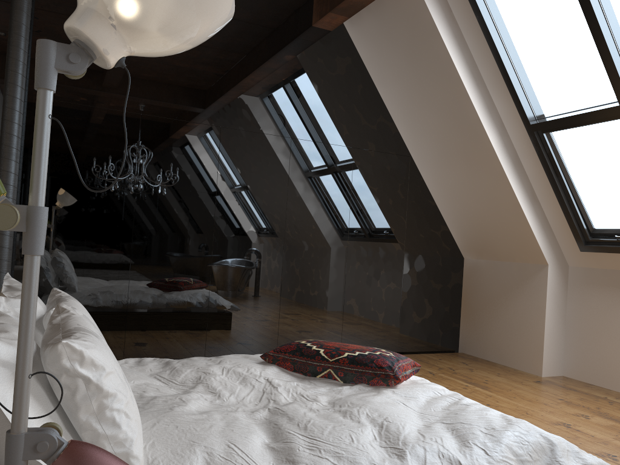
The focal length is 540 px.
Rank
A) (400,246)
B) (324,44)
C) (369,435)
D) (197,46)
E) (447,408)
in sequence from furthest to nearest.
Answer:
(400,246), (324,44), (197,46), (447,408), (369,435)

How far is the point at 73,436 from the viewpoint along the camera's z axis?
53.5 inches

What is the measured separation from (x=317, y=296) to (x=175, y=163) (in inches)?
69.3

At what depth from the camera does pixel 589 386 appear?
4.53m

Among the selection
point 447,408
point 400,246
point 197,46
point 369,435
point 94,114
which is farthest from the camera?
point 400,246

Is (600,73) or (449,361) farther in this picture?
(449,361)

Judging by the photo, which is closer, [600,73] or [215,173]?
[600,73]

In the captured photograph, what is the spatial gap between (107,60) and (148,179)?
3.66 metres

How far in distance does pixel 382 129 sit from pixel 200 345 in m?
2.69

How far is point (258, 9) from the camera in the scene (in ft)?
15.6

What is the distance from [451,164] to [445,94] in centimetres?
73

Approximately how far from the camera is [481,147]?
462 centimetres

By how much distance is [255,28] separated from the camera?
475cm

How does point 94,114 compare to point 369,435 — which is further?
point 94,114

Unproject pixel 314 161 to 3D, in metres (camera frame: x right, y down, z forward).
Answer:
(0.04, -0.66, 5.01)

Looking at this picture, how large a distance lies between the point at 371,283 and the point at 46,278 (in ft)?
9.43

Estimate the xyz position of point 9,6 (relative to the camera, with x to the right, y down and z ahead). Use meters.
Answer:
(-2.20, -1.65, 3.93)

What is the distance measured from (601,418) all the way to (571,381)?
3.68 ft

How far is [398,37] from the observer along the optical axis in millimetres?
4651

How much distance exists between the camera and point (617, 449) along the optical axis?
304 cm

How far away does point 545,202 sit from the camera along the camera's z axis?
15.4 ft

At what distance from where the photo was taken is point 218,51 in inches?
181

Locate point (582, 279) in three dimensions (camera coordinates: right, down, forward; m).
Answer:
(2.42, 0.42, 4.78)
